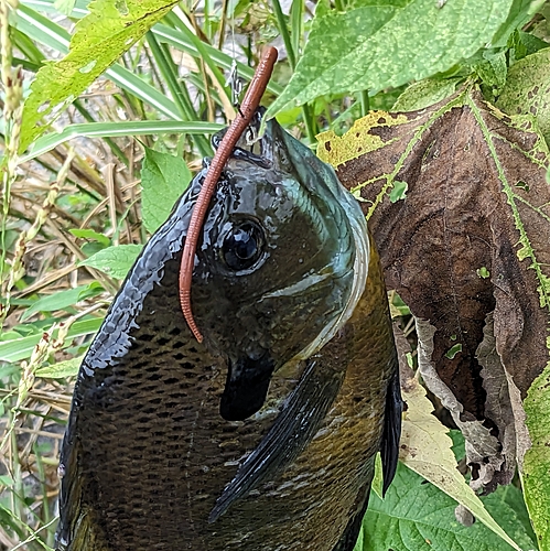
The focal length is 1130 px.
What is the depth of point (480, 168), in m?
0.322
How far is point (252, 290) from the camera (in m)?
0.284
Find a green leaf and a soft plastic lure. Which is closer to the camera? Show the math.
Green leaf: pixel (161, 186), depth ≈ 39.5 cm
Soft plastic lure: pixel (215, 174), depth ≈ 27.2 cm
Comparison: 27.2 < 39.5
Closer: soft plastic lure
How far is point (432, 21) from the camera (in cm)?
27.7
